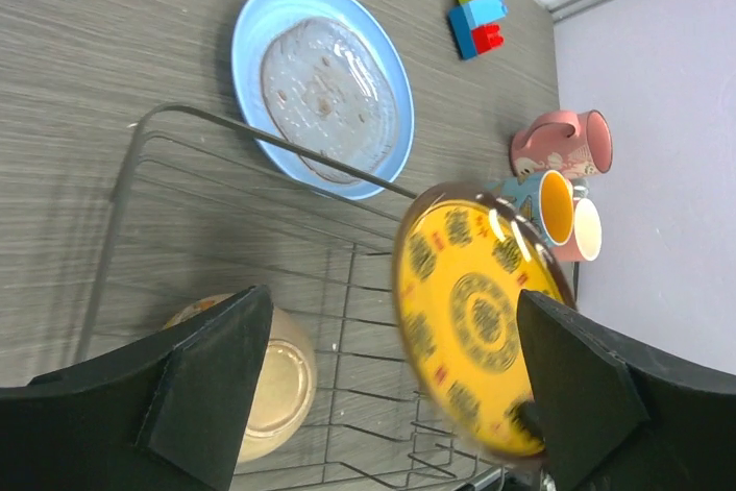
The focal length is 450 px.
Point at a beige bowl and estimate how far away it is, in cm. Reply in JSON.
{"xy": [288, 375], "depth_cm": 28.4}
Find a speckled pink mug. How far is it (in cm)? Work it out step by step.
Pixel: (564, 144)
Edge pixels: (511, 144), (611, 144)
Size in the image = 611 - 511 = 100 px
Physical size ~ 13.6 cm
Distance = focal length * physical size / size in the image = 450 * 13.6 / 100 = 61.2 cm
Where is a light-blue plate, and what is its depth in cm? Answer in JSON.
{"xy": [258, 19], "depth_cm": 35.8}
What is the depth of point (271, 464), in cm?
36.2
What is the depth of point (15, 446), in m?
0.053
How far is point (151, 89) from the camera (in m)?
0.320
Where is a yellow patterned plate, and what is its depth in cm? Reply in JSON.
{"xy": [472, 256], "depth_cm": 25.2}
